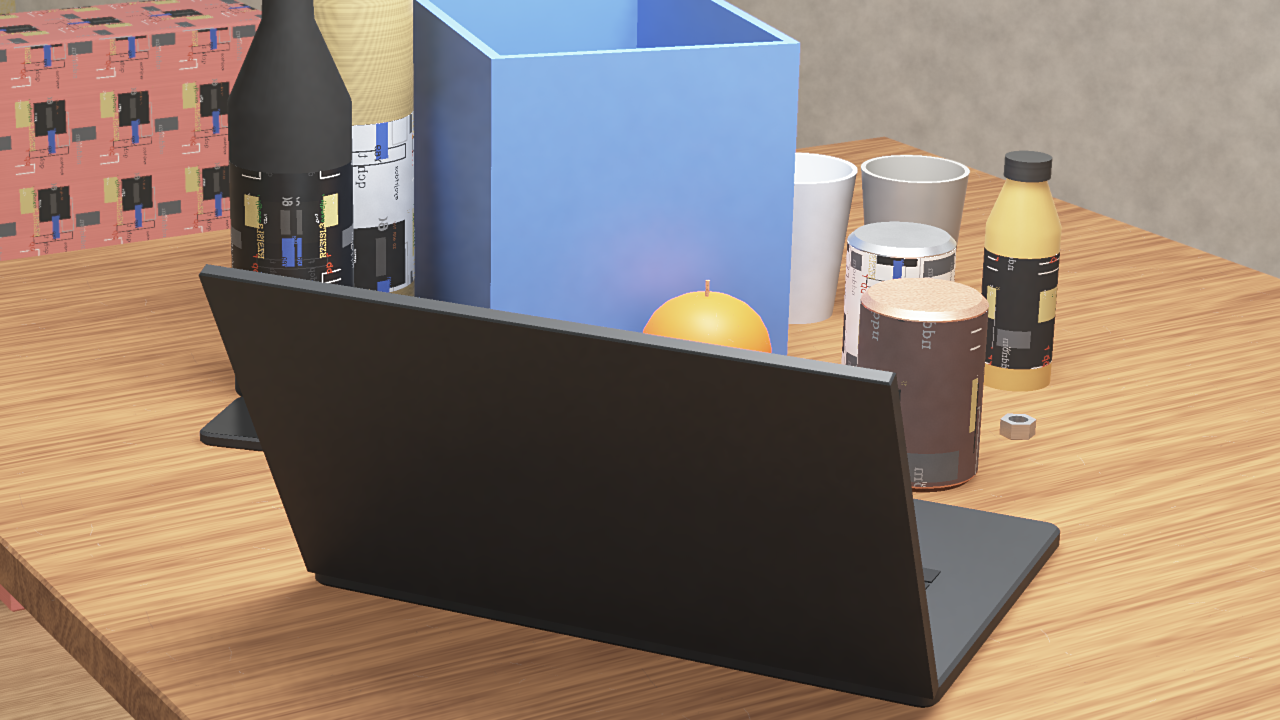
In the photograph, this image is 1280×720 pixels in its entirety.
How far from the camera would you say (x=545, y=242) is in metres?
1.68

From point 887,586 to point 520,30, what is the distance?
79.5 cm

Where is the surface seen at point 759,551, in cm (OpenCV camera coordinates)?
(5.6, 9.0, 126.9)

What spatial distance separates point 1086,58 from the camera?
4948 millimetres

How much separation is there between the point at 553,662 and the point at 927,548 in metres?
0.24

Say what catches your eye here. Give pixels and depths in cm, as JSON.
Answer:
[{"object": "nut", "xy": [1017, 426], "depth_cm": 165.8}, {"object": "bottle", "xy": [1021, 276], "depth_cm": 172.1}]

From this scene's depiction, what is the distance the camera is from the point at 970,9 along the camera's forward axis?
502.7 centimetres

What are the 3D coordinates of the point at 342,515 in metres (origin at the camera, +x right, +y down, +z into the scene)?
(-0.151, 0.079, 1.379)

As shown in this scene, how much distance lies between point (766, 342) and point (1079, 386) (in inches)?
8.95

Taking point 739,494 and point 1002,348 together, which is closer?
point 739,494

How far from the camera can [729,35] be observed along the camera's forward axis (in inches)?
70.51

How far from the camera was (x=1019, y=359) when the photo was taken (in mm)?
1739

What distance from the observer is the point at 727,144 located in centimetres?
170.0

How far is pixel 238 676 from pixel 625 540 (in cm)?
20.2

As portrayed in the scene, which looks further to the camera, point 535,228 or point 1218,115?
point 1218,115

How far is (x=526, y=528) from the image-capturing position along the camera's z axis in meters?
1.33

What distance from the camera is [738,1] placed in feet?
17.21

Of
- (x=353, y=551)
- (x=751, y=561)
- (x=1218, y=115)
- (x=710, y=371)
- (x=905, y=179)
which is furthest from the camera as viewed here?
(x=1218, y=115)
